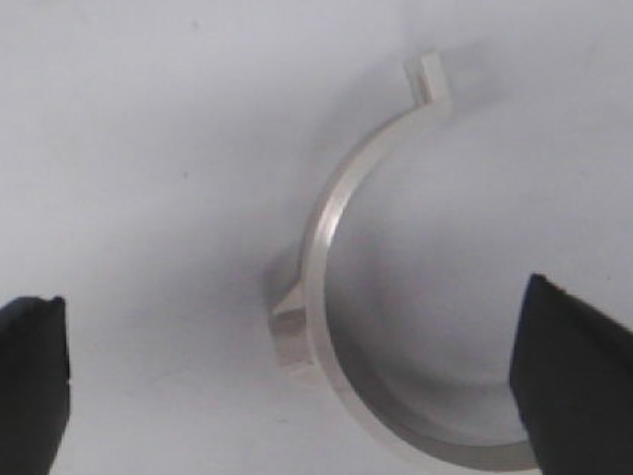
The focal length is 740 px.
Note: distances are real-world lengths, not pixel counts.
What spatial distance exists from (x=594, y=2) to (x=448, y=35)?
0.157 feet

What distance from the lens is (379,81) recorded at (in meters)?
0.231

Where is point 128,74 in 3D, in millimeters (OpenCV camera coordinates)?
(-58, -50, 223)

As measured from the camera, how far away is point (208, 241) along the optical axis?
0.232m

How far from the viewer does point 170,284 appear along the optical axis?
9.14 inches

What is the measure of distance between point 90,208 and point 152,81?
44 millimetres

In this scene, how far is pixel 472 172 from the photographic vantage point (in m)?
0.237

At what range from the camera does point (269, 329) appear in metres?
0.236

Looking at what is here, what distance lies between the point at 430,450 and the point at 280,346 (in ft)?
0.181

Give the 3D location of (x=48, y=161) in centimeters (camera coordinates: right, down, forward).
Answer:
(-8.3, -2.3, 22.4)

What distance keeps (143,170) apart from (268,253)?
4.7cm

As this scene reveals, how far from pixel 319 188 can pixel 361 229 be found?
0.061ft

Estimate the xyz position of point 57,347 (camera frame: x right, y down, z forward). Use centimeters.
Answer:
(-3.8, 1.6, 11.0)

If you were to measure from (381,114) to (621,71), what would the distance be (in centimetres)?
7.9

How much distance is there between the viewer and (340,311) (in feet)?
0.772

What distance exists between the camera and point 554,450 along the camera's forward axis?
0.348ft

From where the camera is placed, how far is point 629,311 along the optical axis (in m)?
0.247

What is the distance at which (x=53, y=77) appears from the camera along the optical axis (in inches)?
8.72
